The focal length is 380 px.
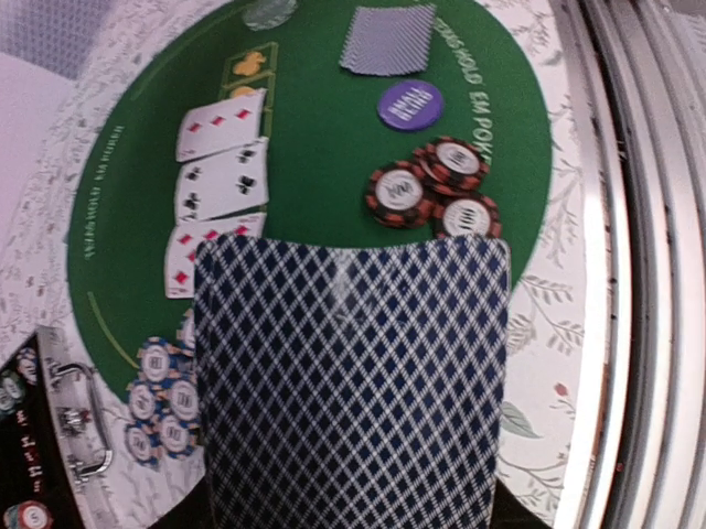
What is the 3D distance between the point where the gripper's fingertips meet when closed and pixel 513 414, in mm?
131

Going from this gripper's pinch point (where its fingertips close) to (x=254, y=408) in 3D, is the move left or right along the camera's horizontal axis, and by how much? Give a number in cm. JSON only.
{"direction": "left", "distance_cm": 1.7}

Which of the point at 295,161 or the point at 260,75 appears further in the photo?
the point at 260,75

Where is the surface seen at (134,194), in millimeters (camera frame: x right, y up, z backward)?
(-208, 62, -318)

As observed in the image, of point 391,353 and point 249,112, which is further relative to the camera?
point 249,112

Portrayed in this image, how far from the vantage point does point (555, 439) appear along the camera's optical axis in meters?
0.171

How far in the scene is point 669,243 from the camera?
18.0 centimetres

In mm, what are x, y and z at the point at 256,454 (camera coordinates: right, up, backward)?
(-16, -34, -58)

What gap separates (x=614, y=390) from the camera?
178 mm

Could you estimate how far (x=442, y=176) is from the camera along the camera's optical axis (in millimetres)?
208

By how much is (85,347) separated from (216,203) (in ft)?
0.630

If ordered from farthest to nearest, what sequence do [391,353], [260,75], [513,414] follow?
1. [260,75]
2. [513,414]
3. [391,353]

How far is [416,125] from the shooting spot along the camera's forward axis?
0.803 ft

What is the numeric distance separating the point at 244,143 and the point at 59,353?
0.272m

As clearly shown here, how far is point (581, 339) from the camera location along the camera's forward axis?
0.597 ft

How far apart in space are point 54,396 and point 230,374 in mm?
330

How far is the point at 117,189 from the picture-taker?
331 mm

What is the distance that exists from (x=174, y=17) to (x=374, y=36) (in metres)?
0.343

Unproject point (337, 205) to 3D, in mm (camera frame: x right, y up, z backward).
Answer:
(-9, 36, -248)

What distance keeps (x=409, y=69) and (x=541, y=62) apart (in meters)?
0.104

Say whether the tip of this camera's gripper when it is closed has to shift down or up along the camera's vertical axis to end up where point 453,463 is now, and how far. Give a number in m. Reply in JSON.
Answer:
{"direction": "up", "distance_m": 0.019}

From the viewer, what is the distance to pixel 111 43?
473mm

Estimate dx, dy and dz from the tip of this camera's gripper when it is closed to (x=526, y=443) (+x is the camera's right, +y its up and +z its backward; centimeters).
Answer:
(9.7, -5.0, -8.1)

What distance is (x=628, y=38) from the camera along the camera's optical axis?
22.1 centimetres

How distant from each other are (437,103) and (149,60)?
39.0 centimetres

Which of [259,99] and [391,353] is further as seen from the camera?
[259,99]

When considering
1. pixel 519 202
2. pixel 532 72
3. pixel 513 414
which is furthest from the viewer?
pixel 532 72
